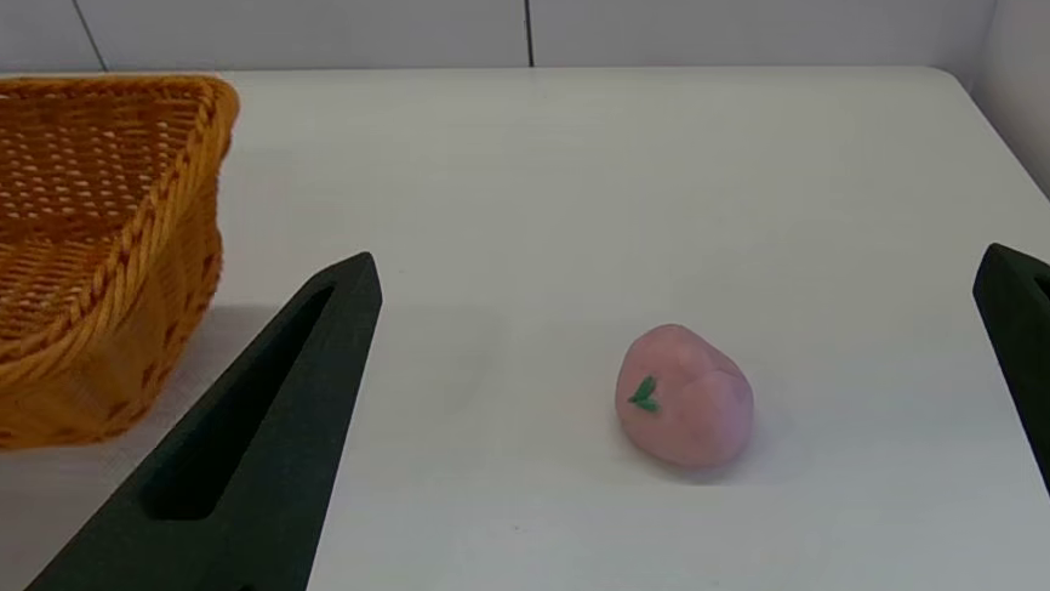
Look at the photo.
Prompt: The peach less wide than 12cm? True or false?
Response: True.

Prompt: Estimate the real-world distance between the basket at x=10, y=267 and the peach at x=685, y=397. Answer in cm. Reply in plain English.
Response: A string stretched from the basket to the peach would measure 39.2cm.

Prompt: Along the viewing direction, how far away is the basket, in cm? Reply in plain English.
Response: In camera coordinates, the basket has a depth of 44.1cm.

